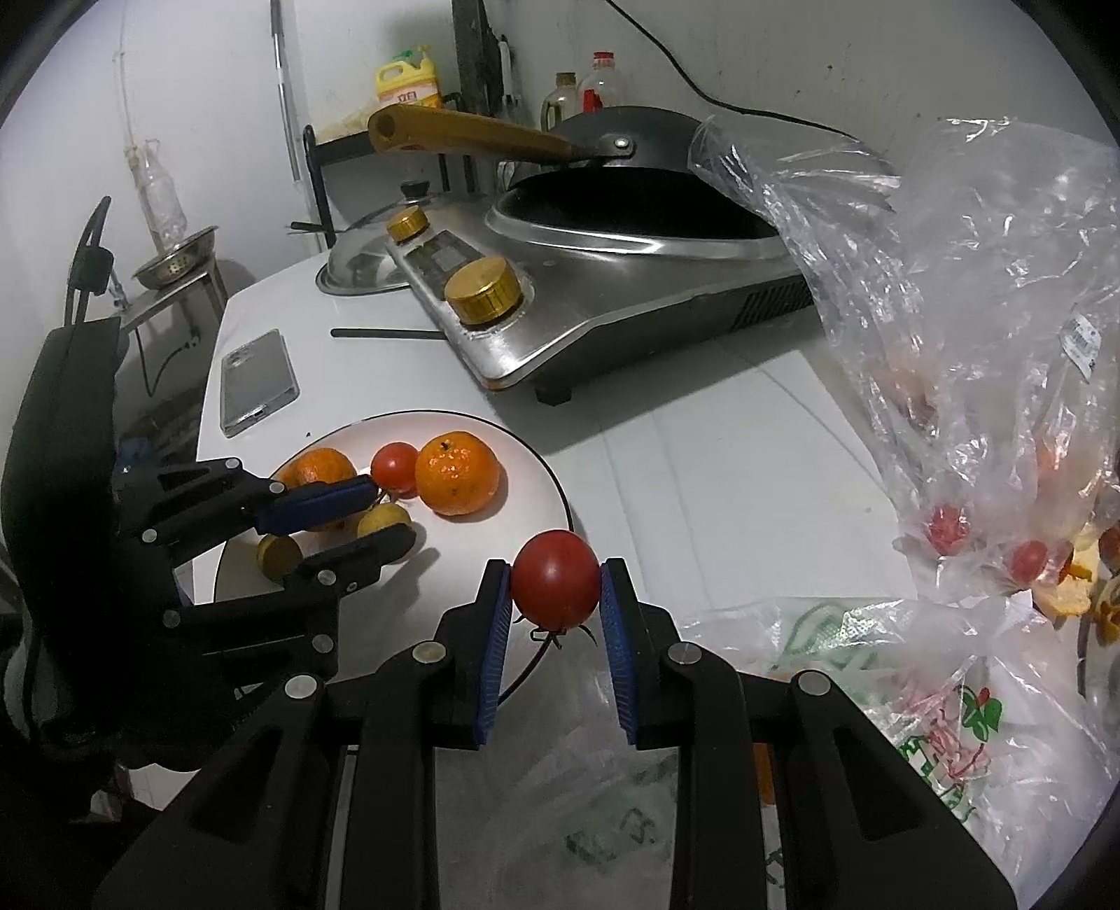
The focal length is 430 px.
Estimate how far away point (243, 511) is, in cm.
14.2
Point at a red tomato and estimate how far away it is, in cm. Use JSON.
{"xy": [555, 578], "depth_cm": 10.7}
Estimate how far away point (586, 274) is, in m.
0.23
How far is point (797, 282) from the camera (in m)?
0.27
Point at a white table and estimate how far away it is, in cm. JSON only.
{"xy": [701, 449], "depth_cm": 24.4}
